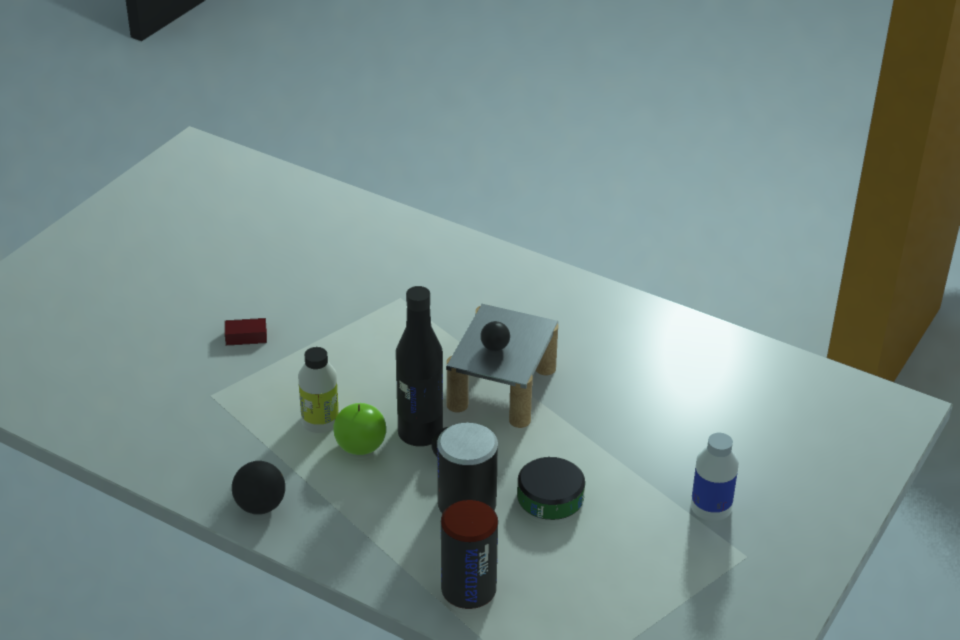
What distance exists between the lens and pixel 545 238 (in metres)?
3.817

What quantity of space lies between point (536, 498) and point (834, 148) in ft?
7.652

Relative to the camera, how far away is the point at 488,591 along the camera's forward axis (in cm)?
193.5

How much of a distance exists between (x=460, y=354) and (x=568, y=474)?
0.759 feet

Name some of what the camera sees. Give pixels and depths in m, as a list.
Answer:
- can (469, 554): 1.882 m

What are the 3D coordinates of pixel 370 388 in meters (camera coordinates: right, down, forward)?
(-0.149, 0.093, 2.249)

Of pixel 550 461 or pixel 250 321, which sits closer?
pixel 550 461

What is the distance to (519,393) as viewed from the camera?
2153mm

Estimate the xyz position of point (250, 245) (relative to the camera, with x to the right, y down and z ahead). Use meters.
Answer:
(-0.348, -0.113, 2.501)

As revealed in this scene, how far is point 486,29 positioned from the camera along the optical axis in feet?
15.025

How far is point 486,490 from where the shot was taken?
2.022 meters

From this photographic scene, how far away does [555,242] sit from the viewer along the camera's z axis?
3806mm

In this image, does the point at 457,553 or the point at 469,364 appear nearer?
the point at 457,553

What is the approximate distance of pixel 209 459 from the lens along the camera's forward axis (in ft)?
7.014

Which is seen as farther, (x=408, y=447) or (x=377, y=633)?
(x=377, y=633)

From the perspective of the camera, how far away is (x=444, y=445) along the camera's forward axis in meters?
2.003

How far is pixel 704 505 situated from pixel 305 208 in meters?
0.864

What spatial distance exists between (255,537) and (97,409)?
0.331m
